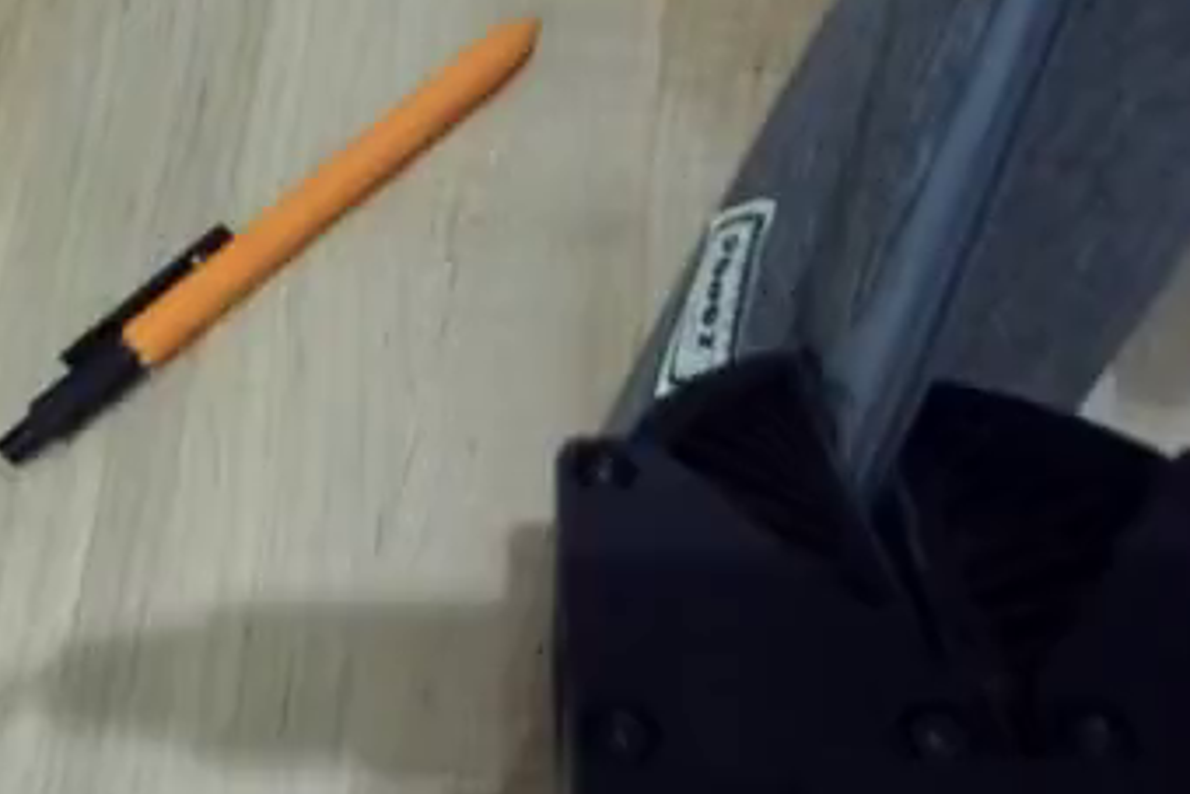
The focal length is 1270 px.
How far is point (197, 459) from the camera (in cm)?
26.4
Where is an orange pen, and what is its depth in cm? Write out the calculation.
Location: (229, 264)
Opposite edges: (2, 448), (522, 23)
Size in the image = √((522 - 2)² + (448 - 23)²) = 672 px
Physical size ≈ 14.3 cm
Distance from the camera = focal length · physical size / size in the image = 1270 · 14.3 / 672 = 27.0 cm
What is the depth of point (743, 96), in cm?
29.1
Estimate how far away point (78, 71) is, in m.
0.29
